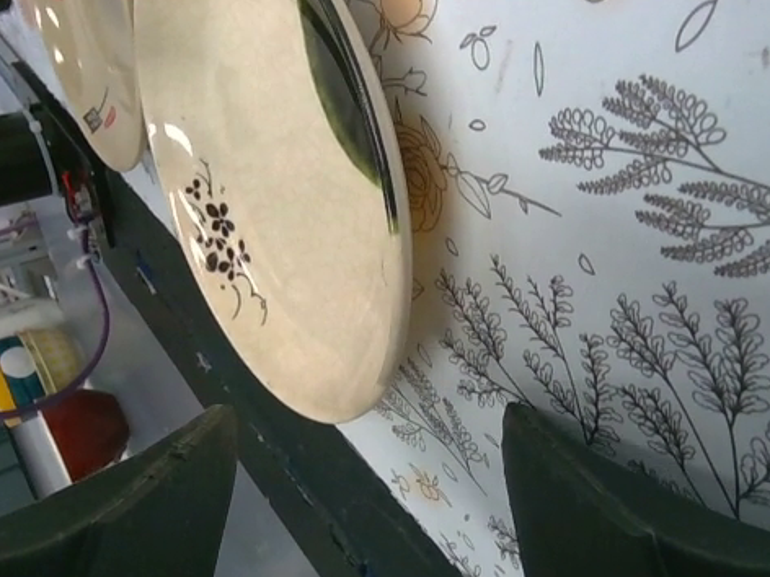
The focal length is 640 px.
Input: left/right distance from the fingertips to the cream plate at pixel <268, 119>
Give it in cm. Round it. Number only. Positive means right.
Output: -3
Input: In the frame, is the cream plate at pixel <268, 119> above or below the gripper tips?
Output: above
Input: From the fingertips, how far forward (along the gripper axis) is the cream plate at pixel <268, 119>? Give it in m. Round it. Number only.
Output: 0.10
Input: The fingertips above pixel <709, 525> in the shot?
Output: yes
